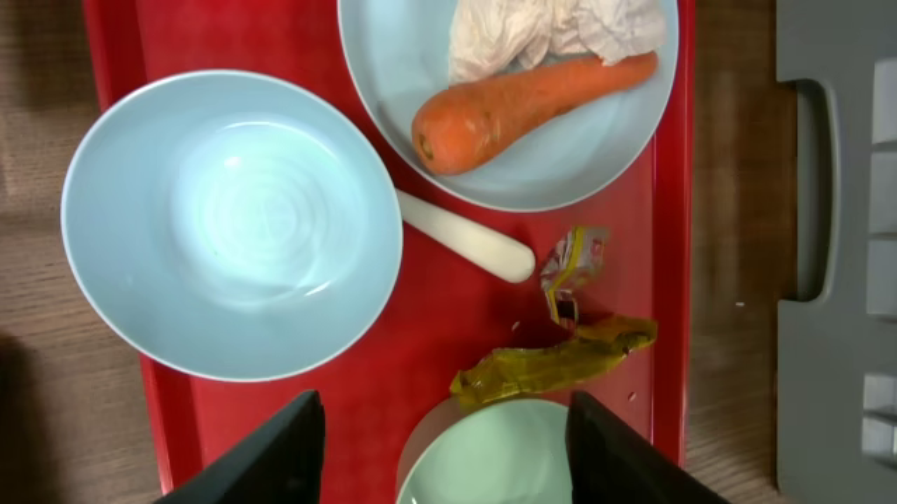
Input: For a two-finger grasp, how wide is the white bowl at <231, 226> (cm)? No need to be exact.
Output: 12 cm
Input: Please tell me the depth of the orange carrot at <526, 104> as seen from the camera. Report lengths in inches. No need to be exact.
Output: 8 in
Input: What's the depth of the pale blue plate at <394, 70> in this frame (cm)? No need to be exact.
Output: 23 cm
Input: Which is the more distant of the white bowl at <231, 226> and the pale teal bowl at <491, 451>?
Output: The pale teal bowl
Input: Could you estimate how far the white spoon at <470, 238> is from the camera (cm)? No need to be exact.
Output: 24 cm
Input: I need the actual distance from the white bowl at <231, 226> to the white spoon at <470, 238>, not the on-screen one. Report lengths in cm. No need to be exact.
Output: 12 cm
